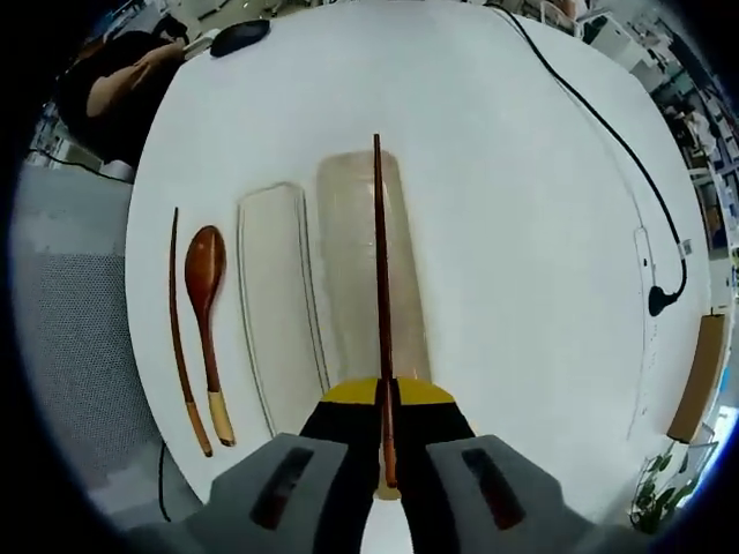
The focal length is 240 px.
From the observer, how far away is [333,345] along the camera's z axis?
0.149 meters

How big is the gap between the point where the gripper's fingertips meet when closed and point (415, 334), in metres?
0.023

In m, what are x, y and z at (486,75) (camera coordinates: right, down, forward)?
(0.110, -0.205, 0.177)

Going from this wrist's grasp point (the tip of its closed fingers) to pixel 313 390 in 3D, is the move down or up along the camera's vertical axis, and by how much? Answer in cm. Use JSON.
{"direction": "down", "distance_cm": 2.6}

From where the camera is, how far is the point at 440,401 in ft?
0.277

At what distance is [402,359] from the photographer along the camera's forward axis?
139mm

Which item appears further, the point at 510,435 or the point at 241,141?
the point at 241,141

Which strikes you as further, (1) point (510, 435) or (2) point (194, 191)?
(2) point (194, 191)

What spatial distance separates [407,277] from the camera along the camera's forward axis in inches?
5.72

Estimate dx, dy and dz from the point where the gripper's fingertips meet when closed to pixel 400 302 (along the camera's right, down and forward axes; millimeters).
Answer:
(-1, -36, 16)

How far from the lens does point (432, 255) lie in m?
0.156

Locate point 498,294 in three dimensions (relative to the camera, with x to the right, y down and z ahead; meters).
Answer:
(0.080, 0.017, 0.154)

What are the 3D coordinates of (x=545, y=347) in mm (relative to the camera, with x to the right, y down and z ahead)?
(125, 60, 150)

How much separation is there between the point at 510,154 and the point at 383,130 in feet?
0.348

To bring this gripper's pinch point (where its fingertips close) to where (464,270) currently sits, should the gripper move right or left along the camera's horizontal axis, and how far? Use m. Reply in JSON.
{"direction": "right", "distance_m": 0.043}

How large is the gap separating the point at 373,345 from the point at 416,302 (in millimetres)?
38

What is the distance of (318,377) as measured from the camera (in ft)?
0.482

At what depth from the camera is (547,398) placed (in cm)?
14.5

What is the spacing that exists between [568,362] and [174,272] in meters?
0.342

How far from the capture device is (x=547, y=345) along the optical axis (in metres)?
0.150

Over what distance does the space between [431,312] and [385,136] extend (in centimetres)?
13.2

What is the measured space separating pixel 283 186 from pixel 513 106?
223 millimetres

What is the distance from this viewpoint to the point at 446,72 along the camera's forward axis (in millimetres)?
176

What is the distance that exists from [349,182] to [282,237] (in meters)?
0.059
